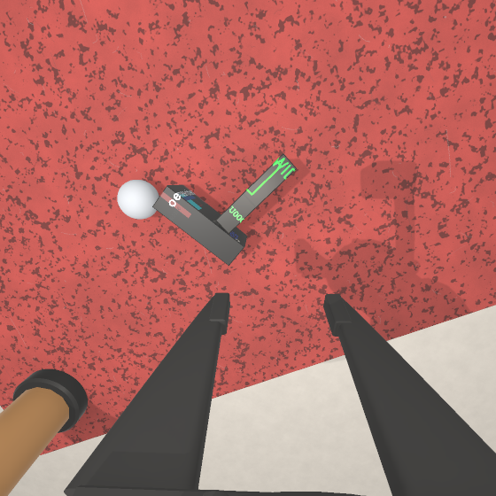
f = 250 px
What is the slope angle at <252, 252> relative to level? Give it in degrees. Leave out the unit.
0
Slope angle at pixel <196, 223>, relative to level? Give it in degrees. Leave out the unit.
0
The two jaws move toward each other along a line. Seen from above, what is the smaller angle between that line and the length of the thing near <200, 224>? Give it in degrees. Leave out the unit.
39
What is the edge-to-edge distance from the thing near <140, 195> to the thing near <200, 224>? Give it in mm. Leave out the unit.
7
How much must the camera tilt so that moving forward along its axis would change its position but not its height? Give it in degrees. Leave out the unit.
75
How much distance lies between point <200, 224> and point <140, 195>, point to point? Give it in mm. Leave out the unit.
67
